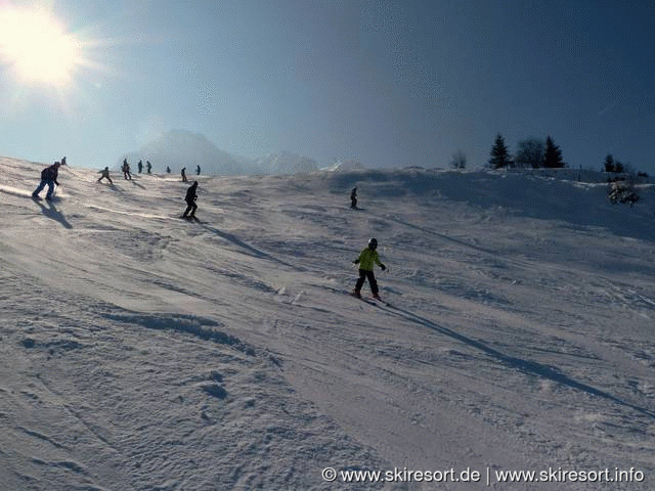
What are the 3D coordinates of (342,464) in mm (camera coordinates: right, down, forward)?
(137, 2032, 4215)

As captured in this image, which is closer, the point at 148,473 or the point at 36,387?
the point at 148,473

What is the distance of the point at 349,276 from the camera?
44.0 feet

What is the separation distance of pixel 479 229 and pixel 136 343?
22503 millimetres

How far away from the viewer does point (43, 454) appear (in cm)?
378

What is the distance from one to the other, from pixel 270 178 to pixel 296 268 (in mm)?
30434

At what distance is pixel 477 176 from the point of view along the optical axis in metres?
40.6

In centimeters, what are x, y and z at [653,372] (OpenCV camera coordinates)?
(569, 223, 795)

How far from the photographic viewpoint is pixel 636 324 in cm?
1130

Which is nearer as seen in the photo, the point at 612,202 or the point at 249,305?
the point at 249,305

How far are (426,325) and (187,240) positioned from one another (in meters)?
8.71

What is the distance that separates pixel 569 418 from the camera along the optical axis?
5.81m

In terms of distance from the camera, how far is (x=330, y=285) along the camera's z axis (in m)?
12.0

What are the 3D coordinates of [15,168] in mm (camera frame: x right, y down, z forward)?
(-19437, -4819, 28406)

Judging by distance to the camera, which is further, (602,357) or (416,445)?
(602,357)

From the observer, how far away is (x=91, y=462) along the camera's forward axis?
3.78 metres

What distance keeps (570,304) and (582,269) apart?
638 cm

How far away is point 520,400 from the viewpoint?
6.19 m

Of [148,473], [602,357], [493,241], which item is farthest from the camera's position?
[493,241]

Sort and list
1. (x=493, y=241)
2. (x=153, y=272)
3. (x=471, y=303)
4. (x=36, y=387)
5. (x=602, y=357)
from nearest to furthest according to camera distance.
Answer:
(x=36, y=387), (x=602, y=357), (x=153, y=272), (x=471, y=303), (x=493, y=241)

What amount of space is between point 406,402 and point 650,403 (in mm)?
3844

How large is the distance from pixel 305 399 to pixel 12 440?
9.19ft

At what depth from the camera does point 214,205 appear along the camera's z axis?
26.6m
